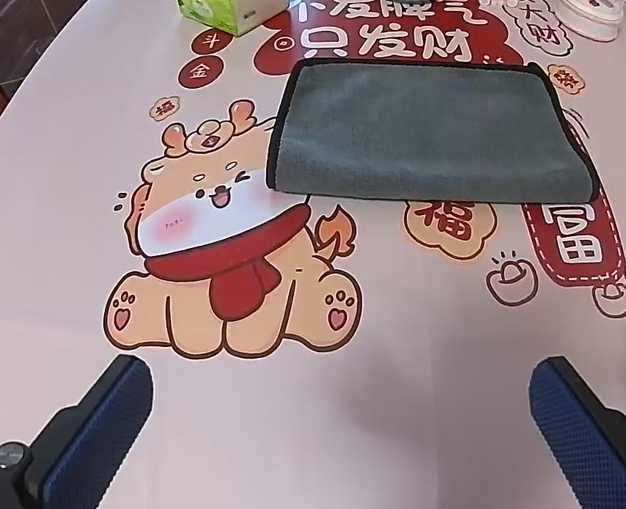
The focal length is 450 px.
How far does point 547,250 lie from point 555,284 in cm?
3.2

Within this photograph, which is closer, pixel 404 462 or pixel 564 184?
pixel 404 462

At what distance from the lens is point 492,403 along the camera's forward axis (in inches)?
11.34

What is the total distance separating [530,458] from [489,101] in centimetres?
33.9

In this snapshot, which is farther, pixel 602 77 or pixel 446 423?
pixel 602 77

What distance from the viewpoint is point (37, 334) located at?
34.1 centimetres

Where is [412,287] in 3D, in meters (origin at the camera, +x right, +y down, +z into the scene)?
(0.075, 0.025, 0.338)

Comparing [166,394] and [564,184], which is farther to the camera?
[564,184]

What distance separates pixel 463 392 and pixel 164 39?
0.556m

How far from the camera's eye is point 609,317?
30.7 cm

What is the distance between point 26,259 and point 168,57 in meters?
0.308

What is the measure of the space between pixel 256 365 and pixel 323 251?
0.344 ft

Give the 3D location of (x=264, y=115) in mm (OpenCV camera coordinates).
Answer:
(-51, -141, 446)

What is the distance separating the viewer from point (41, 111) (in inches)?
19.58

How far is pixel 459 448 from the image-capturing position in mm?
275

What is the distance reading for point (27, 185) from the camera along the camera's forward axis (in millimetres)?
432

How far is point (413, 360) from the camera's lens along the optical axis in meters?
0.310

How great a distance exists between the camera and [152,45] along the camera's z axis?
1.772ft

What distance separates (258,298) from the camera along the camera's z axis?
1.128 feet

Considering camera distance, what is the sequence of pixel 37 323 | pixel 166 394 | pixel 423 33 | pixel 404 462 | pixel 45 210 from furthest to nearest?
pixel 423 33, pixel 45 210, pixel 37 323, pixel 166 394, pixel 404 462

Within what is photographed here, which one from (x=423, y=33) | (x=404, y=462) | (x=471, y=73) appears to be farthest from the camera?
(x=423, y=33)

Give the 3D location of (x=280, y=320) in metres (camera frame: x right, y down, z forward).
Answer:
(-0.024, 0.049, 0.334)

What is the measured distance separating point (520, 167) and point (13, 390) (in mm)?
487
